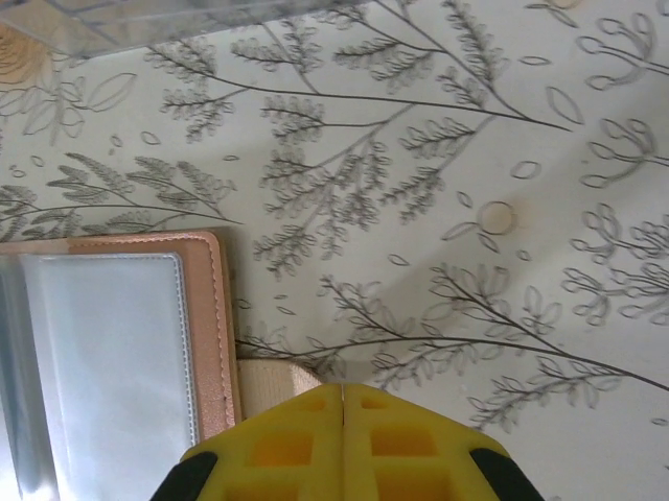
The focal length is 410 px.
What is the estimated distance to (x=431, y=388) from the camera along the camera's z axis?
115 millimetres

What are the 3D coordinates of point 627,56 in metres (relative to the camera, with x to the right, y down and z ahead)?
(0.067, -0.045, 0.094)

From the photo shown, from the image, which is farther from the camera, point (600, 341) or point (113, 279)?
point (113, 279)

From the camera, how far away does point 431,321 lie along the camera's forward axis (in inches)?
4.45

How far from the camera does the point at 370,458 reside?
6.1 centimetres

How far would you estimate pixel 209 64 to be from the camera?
0.397 feet

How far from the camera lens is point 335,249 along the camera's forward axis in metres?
0.118

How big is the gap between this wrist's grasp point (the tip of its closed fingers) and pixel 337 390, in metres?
0.010

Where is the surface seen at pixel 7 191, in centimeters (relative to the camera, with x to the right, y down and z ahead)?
(-12.0, -2.1, 14.7)

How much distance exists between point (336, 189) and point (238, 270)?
0.040 meters

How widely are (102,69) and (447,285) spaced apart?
127mm

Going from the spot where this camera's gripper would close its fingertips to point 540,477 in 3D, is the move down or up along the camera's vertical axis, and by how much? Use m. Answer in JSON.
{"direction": "down", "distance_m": 0.027}

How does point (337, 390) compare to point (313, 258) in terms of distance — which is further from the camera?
point (313, 258)

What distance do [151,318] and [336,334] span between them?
0.059 meters

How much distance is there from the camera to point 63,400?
0.143m

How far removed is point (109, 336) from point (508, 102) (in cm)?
13.9

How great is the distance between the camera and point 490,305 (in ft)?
0.356

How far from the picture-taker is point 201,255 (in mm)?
121

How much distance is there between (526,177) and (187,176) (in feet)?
0.321

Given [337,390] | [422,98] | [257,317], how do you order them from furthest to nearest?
1. [257,317]
2. [422,98]
3. [337,390]

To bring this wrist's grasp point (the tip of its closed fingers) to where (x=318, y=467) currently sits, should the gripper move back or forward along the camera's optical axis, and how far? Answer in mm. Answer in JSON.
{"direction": "back", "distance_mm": 34}

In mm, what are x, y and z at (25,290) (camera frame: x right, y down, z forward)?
(-108, 14, 140)

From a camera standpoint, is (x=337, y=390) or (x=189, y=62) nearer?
(x=337, y=390)

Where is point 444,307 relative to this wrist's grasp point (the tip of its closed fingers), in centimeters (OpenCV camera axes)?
(2.8, -2.0, 1.8)

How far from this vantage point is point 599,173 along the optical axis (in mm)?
98

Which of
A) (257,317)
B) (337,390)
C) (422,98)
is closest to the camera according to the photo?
(337,390)

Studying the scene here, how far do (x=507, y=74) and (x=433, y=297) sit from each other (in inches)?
2.37
